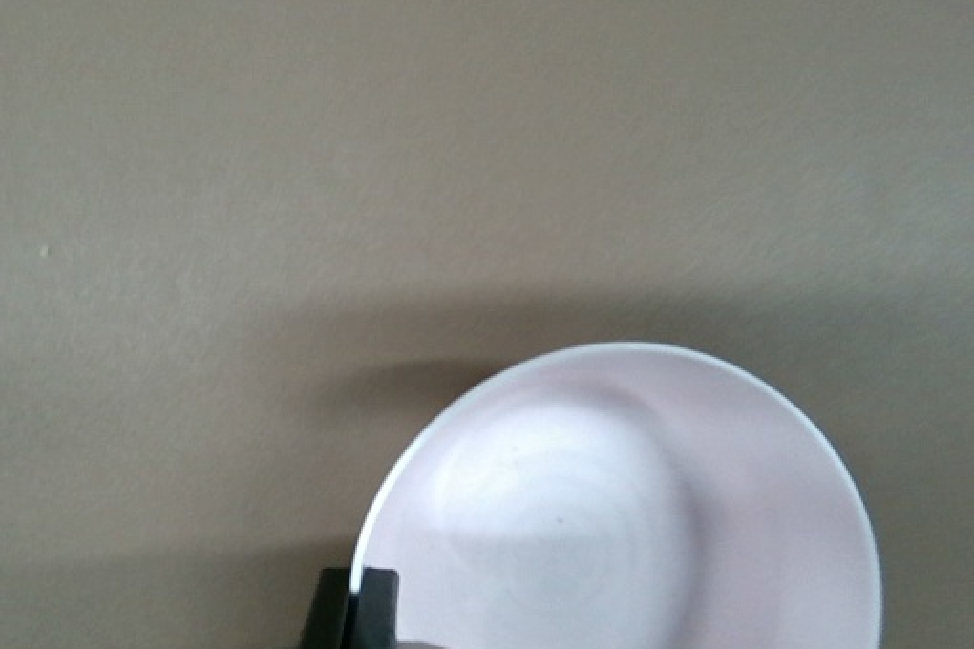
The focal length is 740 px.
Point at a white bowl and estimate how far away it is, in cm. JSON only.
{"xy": [619, 522], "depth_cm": 18.8}
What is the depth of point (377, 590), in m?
0.151
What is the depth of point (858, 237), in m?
0.202
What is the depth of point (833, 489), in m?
0.156
